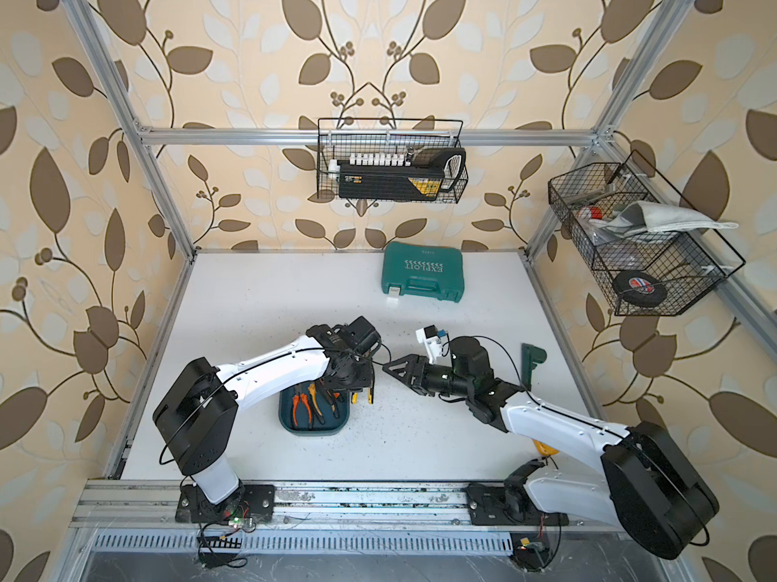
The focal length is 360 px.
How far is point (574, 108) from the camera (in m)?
0.897
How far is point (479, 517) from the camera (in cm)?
73.4
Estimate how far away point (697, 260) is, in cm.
65.5
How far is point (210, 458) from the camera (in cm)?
47.0
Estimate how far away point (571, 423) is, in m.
0.514
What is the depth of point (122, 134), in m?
0.911
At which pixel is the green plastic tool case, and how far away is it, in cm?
(408, 269), 112.2 cm
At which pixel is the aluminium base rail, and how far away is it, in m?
(303, 508), 0.762 m
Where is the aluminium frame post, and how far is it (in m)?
(670, 11), 0.722 m
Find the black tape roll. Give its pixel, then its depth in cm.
(639, 289), 73.3 cm
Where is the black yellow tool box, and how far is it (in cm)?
(421, 180), 85.3 cm
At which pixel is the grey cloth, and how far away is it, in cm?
(641, 217), 65.1 cm
